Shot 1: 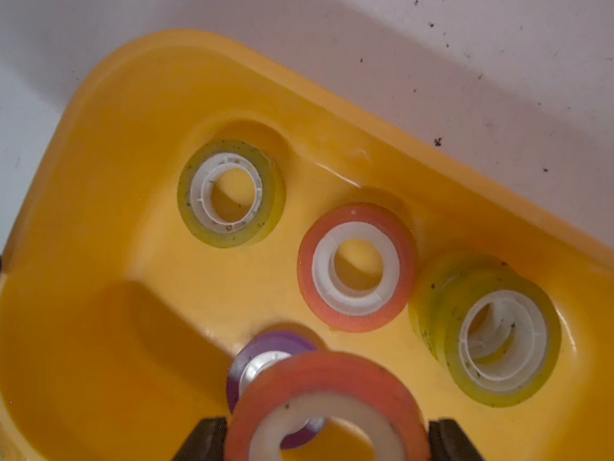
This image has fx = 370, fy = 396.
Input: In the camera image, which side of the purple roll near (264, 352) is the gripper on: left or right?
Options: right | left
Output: right
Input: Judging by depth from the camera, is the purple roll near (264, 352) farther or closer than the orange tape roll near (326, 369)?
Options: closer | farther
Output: farther
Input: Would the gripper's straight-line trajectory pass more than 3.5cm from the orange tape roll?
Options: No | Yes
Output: No
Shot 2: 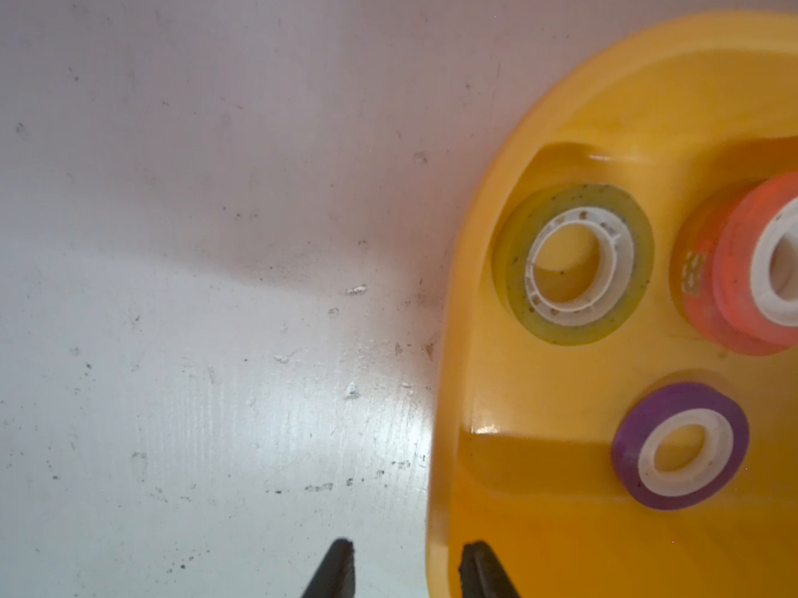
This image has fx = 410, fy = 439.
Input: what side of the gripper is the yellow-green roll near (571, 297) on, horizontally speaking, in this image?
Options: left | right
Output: right
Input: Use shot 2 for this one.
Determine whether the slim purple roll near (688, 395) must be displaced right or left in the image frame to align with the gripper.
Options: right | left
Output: left
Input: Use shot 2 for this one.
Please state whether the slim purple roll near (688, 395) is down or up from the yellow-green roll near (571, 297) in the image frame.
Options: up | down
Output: down
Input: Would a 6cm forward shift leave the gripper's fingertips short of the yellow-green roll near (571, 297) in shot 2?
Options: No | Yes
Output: Yes
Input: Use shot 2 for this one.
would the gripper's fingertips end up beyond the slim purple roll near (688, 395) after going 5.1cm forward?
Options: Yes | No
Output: No
